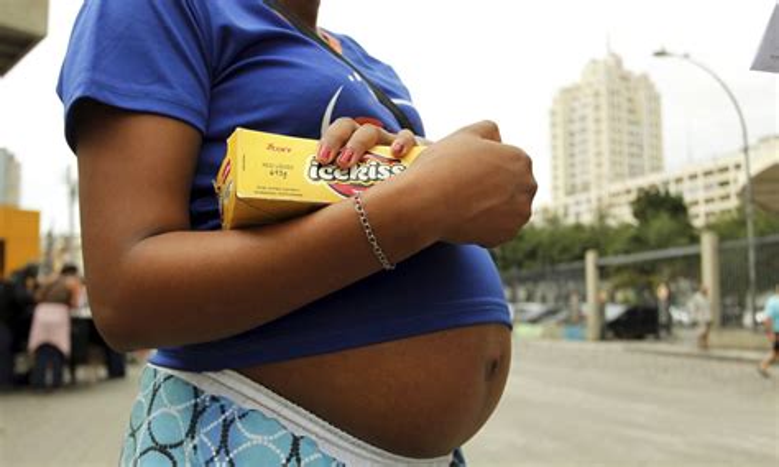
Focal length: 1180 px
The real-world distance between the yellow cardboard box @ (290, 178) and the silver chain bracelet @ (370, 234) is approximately 7.2 cm.
